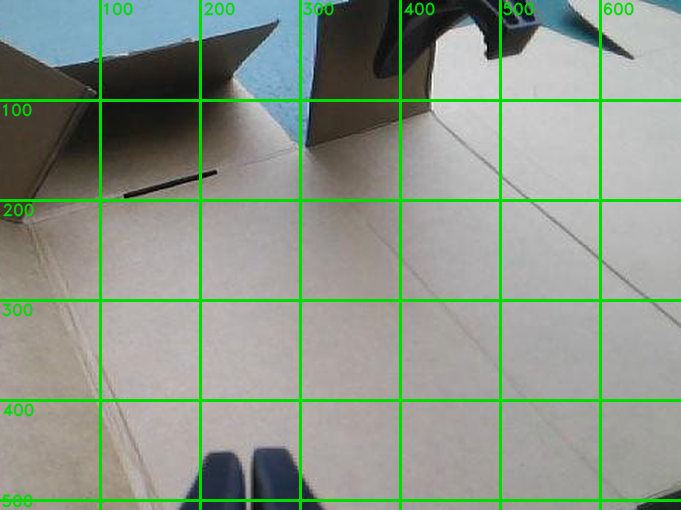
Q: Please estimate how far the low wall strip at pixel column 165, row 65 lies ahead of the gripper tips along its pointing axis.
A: 37.3cm.
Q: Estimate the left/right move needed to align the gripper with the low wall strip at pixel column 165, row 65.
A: Left: 4.5cm.
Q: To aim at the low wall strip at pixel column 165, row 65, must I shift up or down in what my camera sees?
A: Up.
